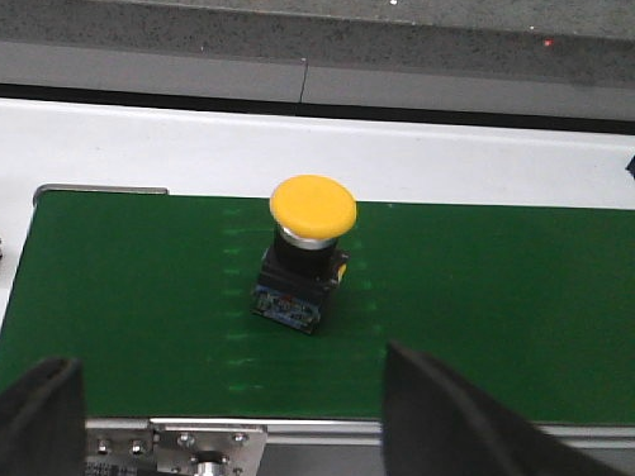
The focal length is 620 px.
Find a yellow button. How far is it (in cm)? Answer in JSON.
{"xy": [312, 205], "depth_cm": 27.5}
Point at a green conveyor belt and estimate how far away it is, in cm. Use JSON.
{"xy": [132, 285], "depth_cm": 33.0}
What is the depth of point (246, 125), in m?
0.54
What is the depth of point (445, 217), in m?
0.38
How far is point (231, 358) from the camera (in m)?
0.30
